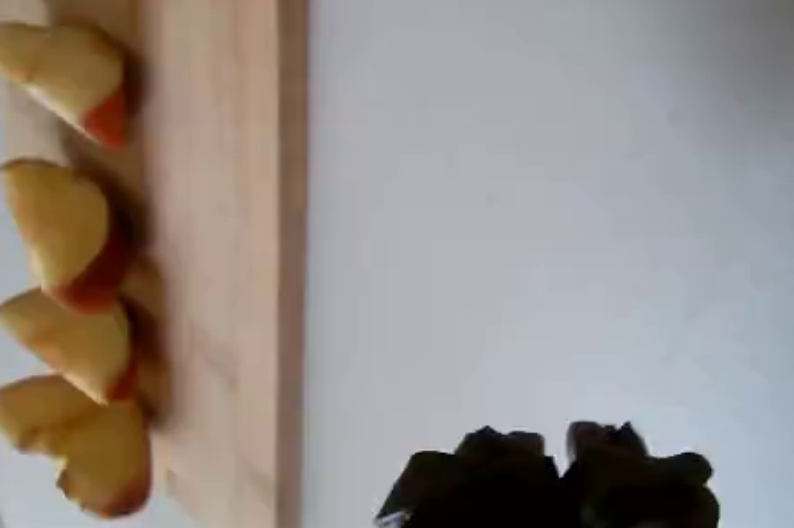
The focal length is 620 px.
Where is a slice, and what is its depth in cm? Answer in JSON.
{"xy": [69, 228], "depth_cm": 20.4}
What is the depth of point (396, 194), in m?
0.155
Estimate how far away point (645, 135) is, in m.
0.115
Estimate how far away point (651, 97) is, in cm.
11.2
